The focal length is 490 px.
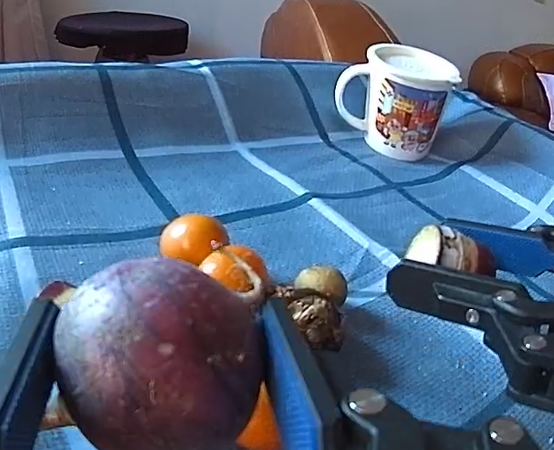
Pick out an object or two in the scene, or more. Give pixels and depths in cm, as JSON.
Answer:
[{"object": "stool", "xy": [124, 35], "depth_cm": 184.3}, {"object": "dark purple round fruit", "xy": [160, 361], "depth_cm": 8.7}]

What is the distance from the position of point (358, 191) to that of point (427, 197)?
0.07 metres

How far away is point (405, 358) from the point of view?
9.56 inches

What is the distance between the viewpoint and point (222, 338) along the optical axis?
0.10 meters

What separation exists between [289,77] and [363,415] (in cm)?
46.1

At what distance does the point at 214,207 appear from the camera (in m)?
0.34

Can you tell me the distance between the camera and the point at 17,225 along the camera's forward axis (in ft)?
0.87

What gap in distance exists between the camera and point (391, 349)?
0.25m

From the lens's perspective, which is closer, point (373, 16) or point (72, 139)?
point (72, 139)

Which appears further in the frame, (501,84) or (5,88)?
(501,84)

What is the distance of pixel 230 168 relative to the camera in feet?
1.31

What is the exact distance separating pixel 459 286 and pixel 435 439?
0.09 meters

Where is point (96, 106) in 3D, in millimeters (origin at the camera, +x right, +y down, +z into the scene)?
(-152, -101, 385)

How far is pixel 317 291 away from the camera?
0.786 feet

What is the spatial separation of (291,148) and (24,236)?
0.887 feet

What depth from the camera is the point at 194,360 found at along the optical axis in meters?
0.09

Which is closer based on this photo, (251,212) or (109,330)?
(109,330)

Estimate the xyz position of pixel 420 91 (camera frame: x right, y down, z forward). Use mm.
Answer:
(141, -122, 439)
